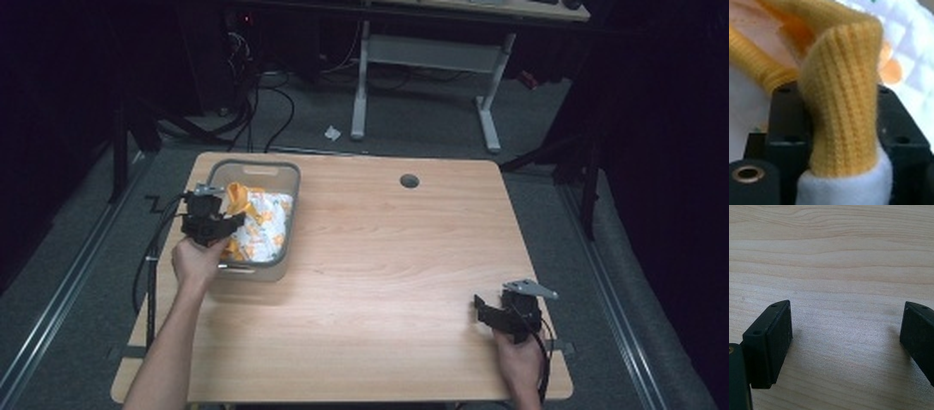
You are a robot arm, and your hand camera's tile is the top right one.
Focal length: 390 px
Question: Say the depth of the yellow ribbed cuff seen at (843, 99). Use mm. Return JSON.
Answer: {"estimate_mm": 74}

Question: Say the depth of the spot at (852, 187). Use mm. Return JSON.
Answer: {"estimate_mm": 73}

Question: Say the depth of the spot at (756, 167). Use mm. Return JSON.
Answer: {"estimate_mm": 73}

